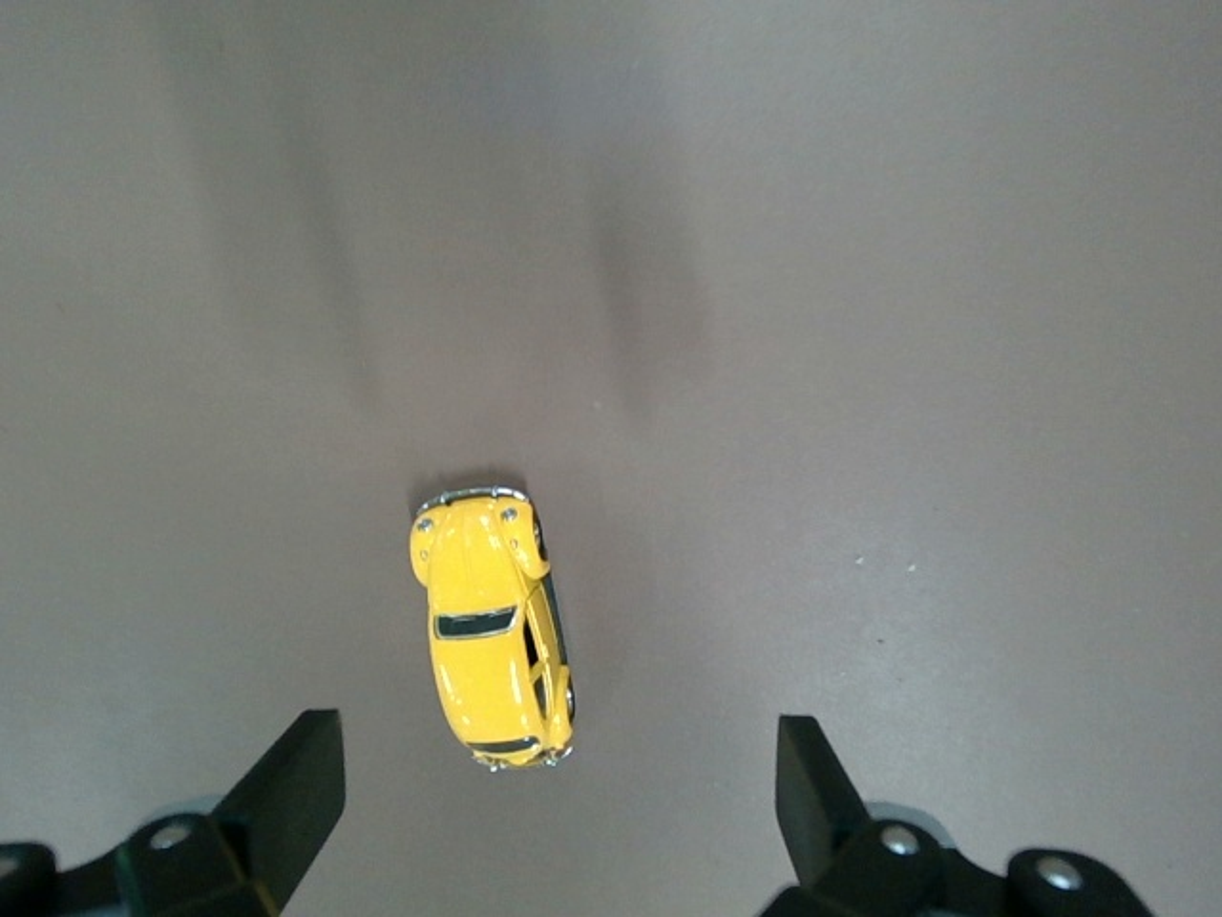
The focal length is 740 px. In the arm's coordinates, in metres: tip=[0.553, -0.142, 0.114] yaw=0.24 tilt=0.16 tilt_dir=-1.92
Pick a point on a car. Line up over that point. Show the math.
Car: at (478, 549)
Spot straight below the gripper: (610, 543)
Offset right in the image: about -0.044 m
Offset up in the image: about 0.006 m
Image right, in the arm's axes = (cos(yaw), sin(yaw)) = (cos(0.24), sin(0.24)) = (0.971, 0.238)
Image up, in the arm's axes = (-sin(yaw), cos(yaw)) = (-0.238, 0.971)
Move = offset right * image right + offset up * image up = -0.044 * (0.971, 0.238) + 0.006 * (-0.238, 0.971) = (-0.044, -0.005) m
Goal = tip + move = (0.553, -0.142) + (-0.044, -0.005) = (0.509, -0.147) m
Distance to move = sqrt((-0.044)^2 + (-0.005)^2) = 0.044 m
Lined up before moving (within 0.02 m)? 0.044 >= 0.02, so no
